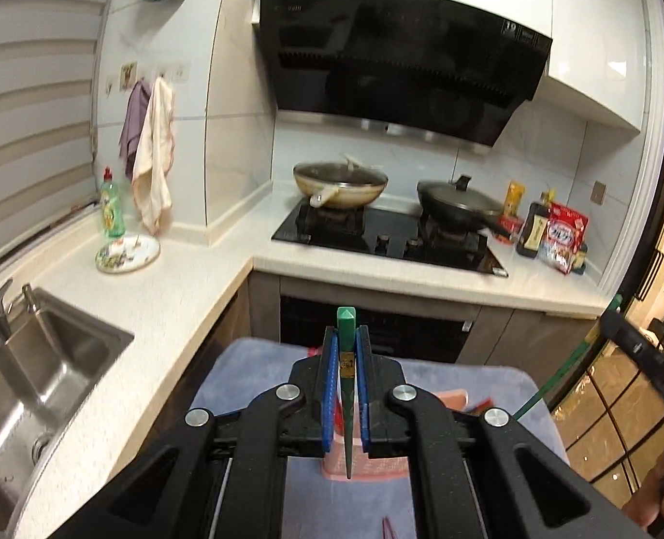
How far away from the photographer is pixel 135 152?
0.634 m

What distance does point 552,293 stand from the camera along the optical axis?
0.782 meters

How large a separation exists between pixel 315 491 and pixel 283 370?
246mm

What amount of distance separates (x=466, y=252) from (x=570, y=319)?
1.531ft

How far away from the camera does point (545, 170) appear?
107.5cm

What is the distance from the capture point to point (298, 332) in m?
0.936

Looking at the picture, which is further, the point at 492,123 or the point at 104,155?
the point at 492,123

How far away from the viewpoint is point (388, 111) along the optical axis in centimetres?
99.0

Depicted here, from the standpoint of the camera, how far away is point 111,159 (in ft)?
2.285

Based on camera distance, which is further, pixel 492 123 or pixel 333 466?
pixel 492 123

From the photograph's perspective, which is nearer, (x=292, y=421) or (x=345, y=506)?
(x=292, y=421)

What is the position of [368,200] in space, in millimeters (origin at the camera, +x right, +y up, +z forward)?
(118, 222, 930)

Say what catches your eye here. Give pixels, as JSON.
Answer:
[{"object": "green chopstick", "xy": [346, 397]}]

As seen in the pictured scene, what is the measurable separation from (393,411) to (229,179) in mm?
921

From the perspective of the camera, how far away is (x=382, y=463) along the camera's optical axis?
0.333m

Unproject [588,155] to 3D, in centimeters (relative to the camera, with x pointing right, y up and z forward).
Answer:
(120.7, 52.5, 92.8)

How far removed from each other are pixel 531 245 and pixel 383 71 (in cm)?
85.8

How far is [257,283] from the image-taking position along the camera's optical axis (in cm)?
84.5
